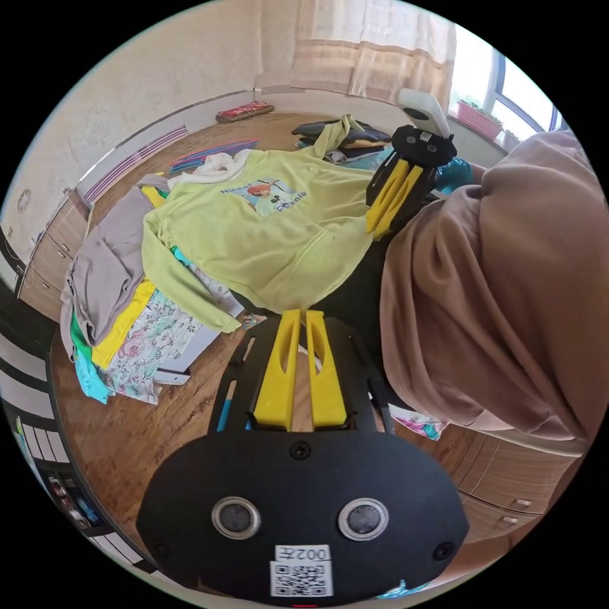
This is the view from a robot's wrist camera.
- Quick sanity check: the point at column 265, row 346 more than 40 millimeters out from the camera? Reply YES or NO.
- YES
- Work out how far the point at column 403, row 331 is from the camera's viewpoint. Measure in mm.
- 213 millimeters
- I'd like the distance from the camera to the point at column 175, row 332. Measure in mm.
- 573 millimeters
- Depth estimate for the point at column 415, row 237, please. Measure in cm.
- 24 centimeters
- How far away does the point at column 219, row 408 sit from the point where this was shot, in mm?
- 62 millimeters
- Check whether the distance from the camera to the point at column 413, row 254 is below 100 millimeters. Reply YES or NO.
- NO
